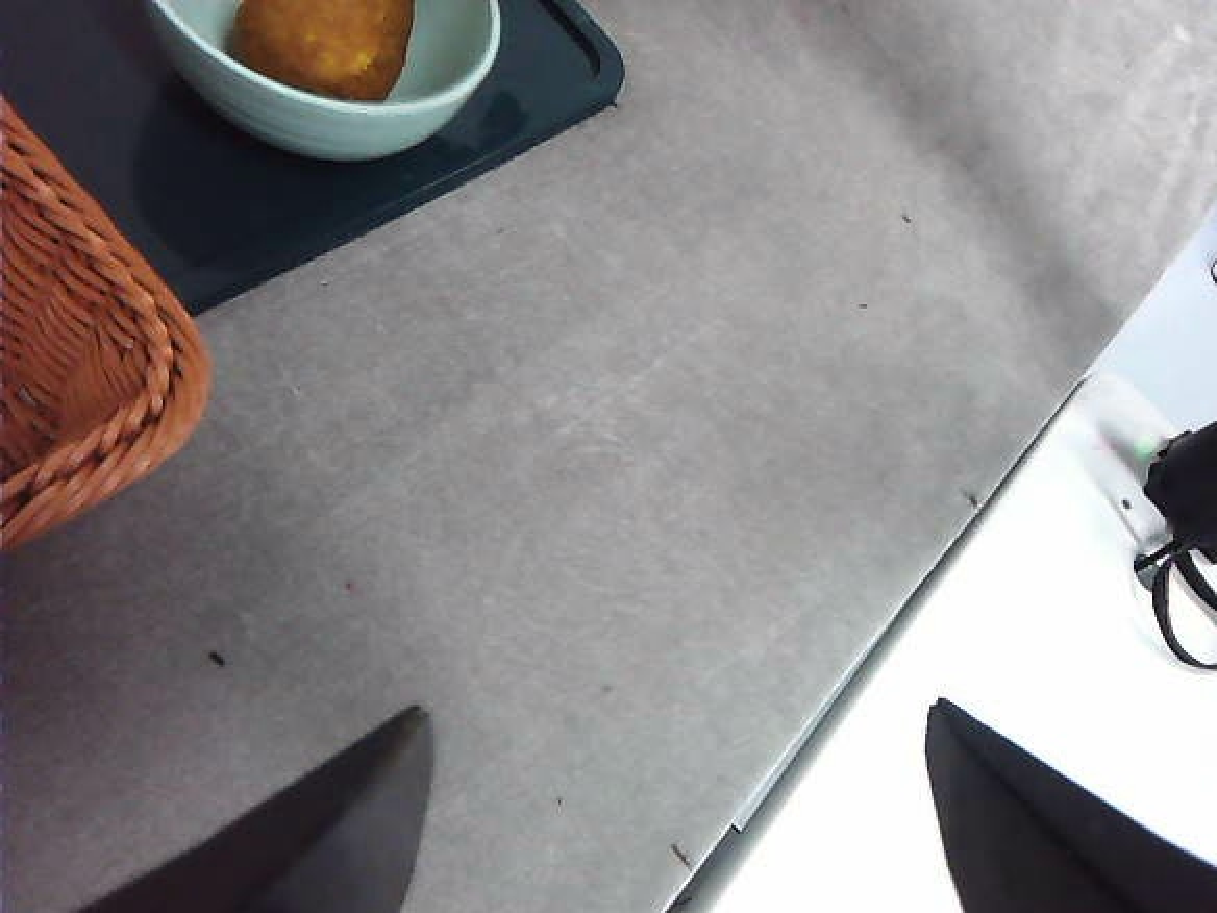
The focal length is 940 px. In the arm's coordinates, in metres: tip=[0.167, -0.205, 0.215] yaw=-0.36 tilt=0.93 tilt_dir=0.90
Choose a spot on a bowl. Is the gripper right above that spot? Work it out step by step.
Bowl: pixel (455, 32)
Going straight down, the gripper lands at: (439, 901)
Offset right in the picture ≈ -0.041 m
Offset up in the picture ≈ 0.300 m
Picture right, in the arm's axes = (cos(yaw), sin(yaw)) = (cos(-0.36), sin(-0.36)) = (0.936, -0.352)
Picture up, in the arm's axes = (-sin(yaw), cos(yaw)) = (0.352, 0.936)
Move = offset right × picture right + offset up × picture up = -0.041 × (0.936, -0.352) + 0.300 × (0.352, 0.936) = (0.067, 0.295) m
Goal = tip + move = (0.167, -0.205) + (0.067, 0.295) = (0.234, 0.090) m
Distance to move = √(0.067² + 0.295²) = 0.303 m
Lined up (within 0.02 m)? 0.303 ≥ 0.02, so no
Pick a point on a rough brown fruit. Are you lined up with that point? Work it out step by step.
Rough brown fruit: pixel (326, 46)
Going straight down, the gripper lands at: (439, 901)
Offset right in the picture ≈ -0.082 m
Offset up in the picture ≈ 0.264 m
Picture right, in the arm's axes = (cos(yaw), sin(yaw)) = (cos(-0.36), sin(-0.36)) = (0.936, -0.352)
Picture up, in the arm's axes = (-sin(yaw), cos(yaw)) = (0.352, 0.936)
Move = offset right × picture right + offset up × picture up = -0.082 × (0.936, -0.352) + 0.264 × (0.352, 0.936) = (0.016, 0.276) m
Goal = tip + move = (0.167, -0.205) + (0.016, 0.276) = (0.183, 0.071) m
Distance to move = √(0.016² + 0.276²) = 0.276 m
Lined up (within 0.02 m)? 0.276 ≥ 0.02, so no
